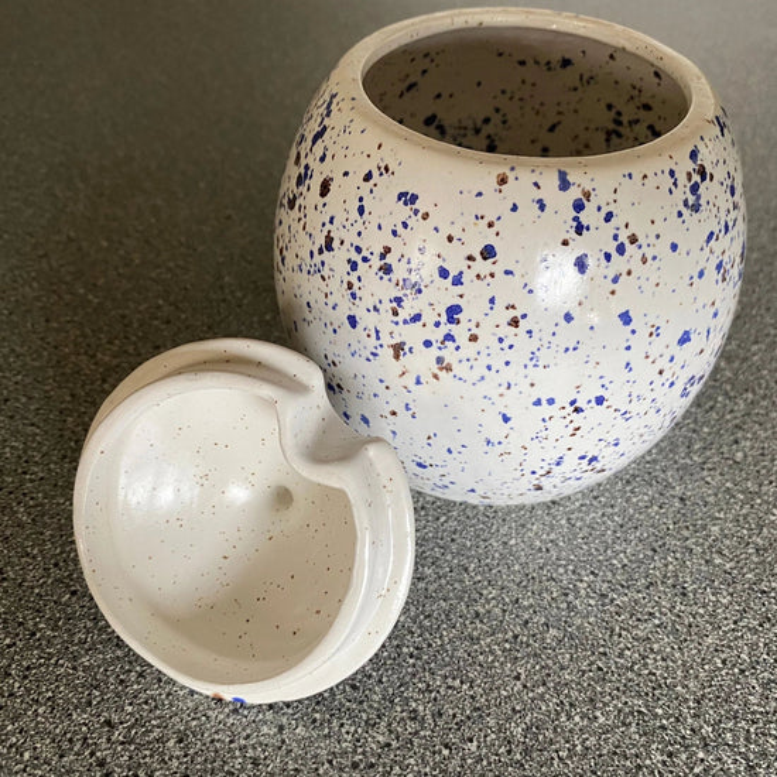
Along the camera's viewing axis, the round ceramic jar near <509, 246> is 13 in out.
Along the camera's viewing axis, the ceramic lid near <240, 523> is 14 in out.
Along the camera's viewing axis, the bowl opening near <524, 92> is 16 in out.
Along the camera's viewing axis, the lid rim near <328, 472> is 13 in out.
